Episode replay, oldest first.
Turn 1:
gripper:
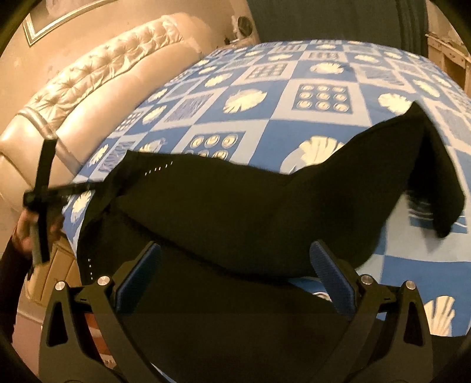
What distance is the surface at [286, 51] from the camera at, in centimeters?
~75.8cm
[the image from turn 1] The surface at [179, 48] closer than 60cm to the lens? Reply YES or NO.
NO
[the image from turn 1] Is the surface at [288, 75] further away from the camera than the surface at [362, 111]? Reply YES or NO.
YES
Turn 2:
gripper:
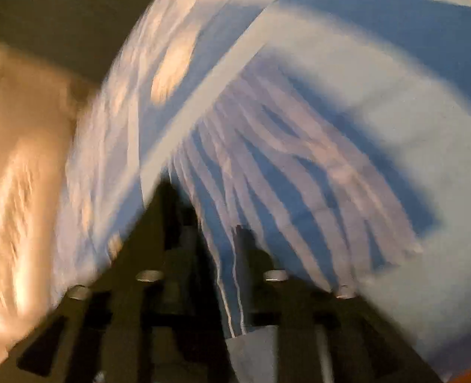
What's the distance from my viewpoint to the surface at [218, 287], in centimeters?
~12.5cm
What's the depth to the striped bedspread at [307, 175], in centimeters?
~10.3cm
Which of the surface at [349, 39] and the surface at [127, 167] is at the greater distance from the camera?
the surface at [127, 167]
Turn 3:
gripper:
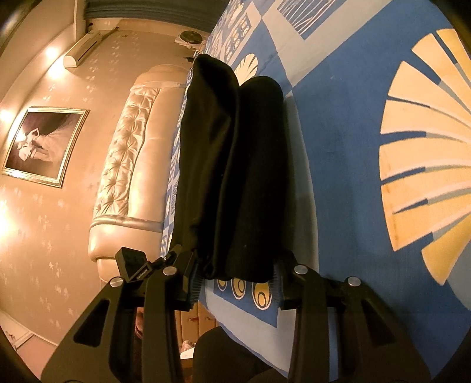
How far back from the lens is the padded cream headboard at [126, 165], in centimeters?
~114.2cm
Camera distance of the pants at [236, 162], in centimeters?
~10.4cm
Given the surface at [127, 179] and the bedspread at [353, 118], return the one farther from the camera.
the surface at [127, 179]
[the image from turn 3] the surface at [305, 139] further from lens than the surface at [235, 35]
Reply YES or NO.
NO
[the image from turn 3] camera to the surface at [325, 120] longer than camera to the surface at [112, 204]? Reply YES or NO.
NO
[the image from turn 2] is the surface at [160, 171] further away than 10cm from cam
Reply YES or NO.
YES
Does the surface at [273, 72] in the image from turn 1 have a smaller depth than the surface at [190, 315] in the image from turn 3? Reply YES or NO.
YES
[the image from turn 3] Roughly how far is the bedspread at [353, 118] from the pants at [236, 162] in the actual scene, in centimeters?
~7.7cm
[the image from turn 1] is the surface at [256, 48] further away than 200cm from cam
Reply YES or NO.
NO
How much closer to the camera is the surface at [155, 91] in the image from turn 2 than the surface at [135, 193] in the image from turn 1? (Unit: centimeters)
5.1cm
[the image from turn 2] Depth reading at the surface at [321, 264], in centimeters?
~8.8cm
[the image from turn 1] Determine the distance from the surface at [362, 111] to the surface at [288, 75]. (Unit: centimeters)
~31.9cm
